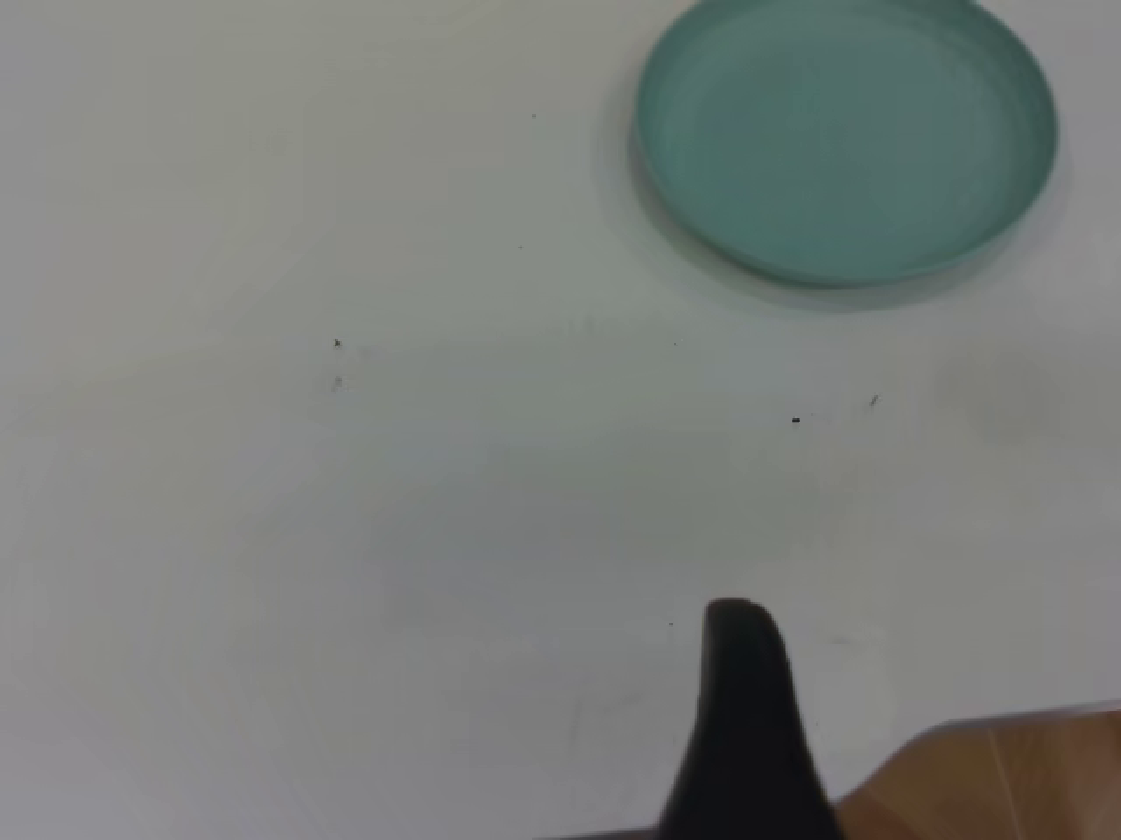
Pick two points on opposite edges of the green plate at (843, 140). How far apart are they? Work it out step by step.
Physical size ≈ 19.5 cm
Edge pixels: (640, 143), (1057, 143)
Size in pixels = 1057 − 640 = 417 px
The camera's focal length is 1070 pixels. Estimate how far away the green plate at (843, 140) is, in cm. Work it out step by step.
Distance from the camera = focal length × physical size ÷ size in pixels = 1070 × 19.5 ÷ 417 = 50.0 cm
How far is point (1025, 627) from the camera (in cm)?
42.0
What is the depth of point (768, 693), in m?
0.10
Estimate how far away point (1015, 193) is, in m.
0.50
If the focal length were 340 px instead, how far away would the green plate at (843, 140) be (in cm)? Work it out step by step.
Distance from the camera = focal length × physical size ÷ size in pixels = 340 × 19.5 ÷ 417 = 15.9 cm
